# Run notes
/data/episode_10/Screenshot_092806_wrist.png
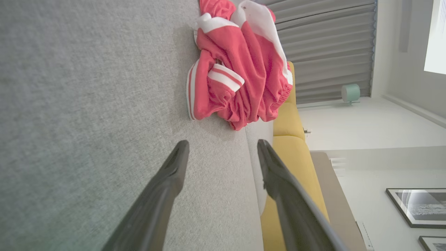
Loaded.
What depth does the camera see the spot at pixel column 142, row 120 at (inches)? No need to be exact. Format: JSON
{"result_in": 5}
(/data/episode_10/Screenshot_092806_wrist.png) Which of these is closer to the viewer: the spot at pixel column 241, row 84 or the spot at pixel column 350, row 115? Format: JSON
{"result": "spot at pixel column 241, row 84"}
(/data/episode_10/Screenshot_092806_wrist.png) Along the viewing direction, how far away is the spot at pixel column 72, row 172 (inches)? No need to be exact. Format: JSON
{"result_in": 3}
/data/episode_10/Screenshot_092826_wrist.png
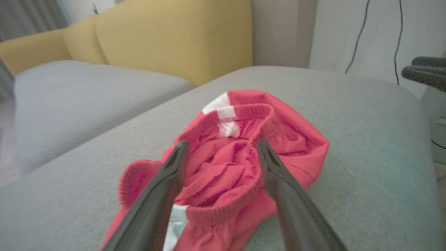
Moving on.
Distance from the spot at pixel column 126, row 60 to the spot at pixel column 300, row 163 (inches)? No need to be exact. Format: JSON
{"result_in": 50}
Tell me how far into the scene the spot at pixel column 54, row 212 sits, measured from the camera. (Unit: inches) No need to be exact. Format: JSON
{"result_in": 7}
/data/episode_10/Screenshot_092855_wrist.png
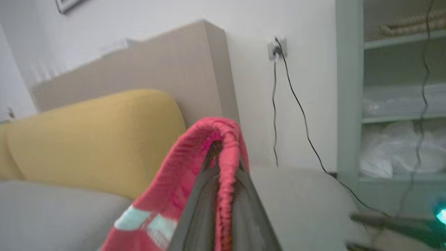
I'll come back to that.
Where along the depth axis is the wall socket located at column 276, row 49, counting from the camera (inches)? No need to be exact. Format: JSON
{"result_in": 35}
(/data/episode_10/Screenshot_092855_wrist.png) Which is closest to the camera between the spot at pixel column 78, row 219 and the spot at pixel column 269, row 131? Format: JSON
{"result": "spot at pixel column 78, row 219"}
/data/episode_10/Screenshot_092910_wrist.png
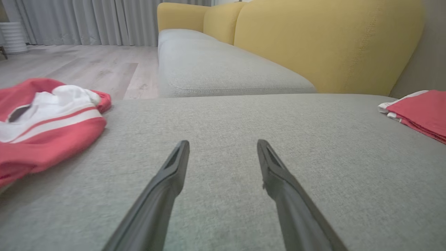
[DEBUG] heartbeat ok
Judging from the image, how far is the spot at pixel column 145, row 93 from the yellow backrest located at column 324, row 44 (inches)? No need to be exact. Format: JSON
{"result_in": 45}
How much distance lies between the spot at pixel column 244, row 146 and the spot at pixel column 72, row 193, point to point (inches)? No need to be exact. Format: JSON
{"result_in": 6}
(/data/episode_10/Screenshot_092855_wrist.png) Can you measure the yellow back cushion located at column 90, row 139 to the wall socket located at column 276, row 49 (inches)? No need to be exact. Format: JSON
{"result_in": 37}
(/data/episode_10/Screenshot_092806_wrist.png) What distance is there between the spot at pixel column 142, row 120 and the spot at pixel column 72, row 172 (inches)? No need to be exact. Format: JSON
{"result_in": 2}
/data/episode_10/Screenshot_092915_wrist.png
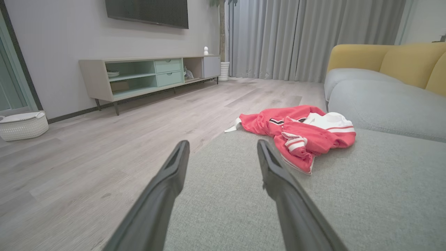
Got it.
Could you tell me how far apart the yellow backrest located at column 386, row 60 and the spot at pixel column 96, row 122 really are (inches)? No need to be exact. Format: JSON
{"result_in": 130}
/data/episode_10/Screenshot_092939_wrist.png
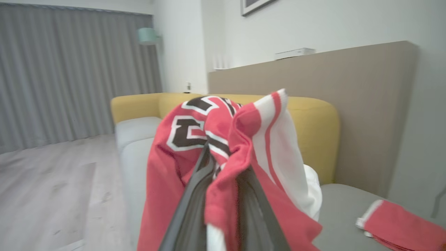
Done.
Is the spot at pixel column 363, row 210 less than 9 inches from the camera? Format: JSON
{"result": false}
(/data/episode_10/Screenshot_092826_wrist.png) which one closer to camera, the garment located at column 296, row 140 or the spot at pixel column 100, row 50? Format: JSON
{"result": "garment located at column 296, row 140"}
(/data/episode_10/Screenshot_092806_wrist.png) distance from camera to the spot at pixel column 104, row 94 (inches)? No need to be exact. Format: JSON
{"result_in": 4}
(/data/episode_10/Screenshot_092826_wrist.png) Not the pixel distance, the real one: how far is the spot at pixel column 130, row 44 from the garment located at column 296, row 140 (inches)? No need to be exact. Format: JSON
{"result_in": 44}
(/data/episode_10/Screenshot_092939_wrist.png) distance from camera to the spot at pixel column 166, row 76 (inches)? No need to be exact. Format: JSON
{"result_in": 121}
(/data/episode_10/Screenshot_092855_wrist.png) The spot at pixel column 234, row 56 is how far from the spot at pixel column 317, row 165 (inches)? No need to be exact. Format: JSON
{"result_in": 32}
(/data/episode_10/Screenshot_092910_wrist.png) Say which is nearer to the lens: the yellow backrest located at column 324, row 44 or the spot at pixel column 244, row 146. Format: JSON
{"result": "spot at pixel column 244, row 146"}
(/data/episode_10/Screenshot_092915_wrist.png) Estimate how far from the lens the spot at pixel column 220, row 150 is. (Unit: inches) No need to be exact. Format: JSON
{"result_in": 15}
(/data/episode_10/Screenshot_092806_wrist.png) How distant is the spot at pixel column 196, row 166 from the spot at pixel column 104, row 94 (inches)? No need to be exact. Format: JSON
{"result_in": 4}
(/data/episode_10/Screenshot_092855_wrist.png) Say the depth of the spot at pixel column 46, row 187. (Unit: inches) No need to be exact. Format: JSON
{"result_in": 26}
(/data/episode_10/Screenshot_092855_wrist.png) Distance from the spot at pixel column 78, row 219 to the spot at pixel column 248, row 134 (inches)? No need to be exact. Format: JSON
{"result_in": 35}
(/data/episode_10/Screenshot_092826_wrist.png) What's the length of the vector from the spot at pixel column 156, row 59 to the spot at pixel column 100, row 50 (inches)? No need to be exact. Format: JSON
{"result_in": 34}
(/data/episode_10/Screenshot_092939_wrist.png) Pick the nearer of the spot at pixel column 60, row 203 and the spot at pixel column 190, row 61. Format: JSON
{"result": "spot at pixel column 60, row 203"}
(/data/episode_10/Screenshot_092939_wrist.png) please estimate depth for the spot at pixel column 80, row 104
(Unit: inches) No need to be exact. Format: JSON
{"result_in": 111}
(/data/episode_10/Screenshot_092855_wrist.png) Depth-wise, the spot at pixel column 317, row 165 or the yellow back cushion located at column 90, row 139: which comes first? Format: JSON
{"result": "yellow back cushion located at column 90, row 139"}
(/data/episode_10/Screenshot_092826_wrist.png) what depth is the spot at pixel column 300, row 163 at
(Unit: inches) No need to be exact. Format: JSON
{"result_in": 6}
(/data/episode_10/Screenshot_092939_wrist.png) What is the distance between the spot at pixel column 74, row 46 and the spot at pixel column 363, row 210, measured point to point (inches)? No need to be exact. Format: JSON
{"result_in": 153}
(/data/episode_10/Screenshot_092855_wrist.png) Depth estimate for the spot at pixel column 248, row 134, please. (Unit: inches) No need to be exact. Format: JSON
{"result_in": 43}
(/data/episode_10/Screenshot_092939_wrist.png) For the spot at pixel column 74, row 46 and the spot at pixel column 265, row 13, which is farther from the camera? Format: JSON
{"result": "spot at pixel column 74, row 46"}
